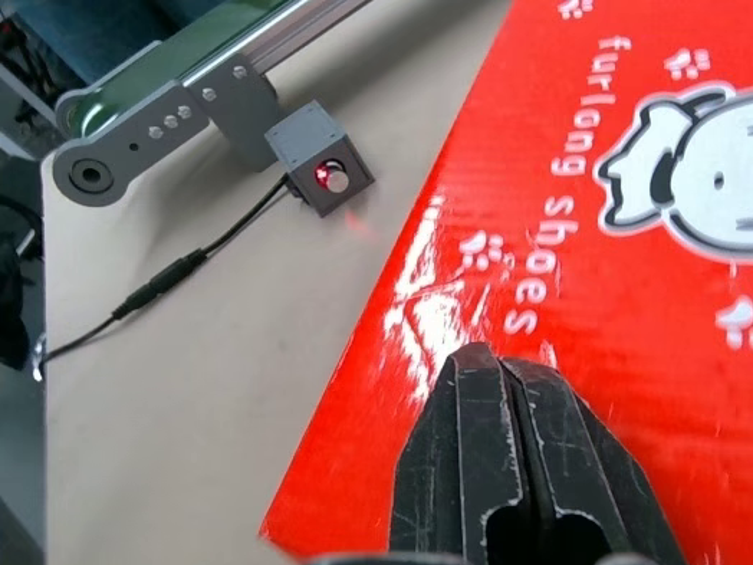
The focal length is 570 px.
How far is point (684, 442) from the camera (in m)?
0.100
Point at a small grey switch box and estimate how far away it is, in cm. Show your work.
Position in the image: (326, 171)
Endpoints: (291, 176), (347, 138)
Span in the image = sqrt((347 - 291)^2 + (176 - 138)^2) = 68 px
Actual span: about 3.6 cm
Distance from the camera = focal length * actual span / span in the image = 570 * 3.6 / 68 = 30.2 cm
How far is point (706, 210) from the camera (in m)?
0.122
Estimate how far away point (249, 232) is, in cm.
34.1
